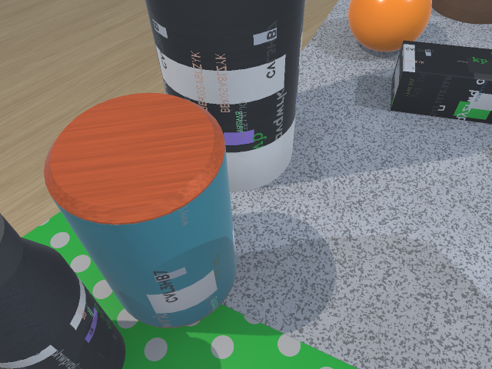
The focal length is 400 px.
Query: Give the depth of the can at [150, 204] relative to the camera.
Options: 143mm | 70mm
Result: 143mm
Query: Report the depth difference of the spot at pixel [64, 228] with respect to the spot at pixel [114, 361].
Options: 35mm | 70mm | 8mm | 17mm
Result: 70mm
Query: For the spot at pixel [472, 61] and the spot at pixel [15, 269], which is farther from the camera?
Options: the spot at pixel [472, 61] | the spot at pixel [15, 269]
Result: the spot at pixel [472, 61]
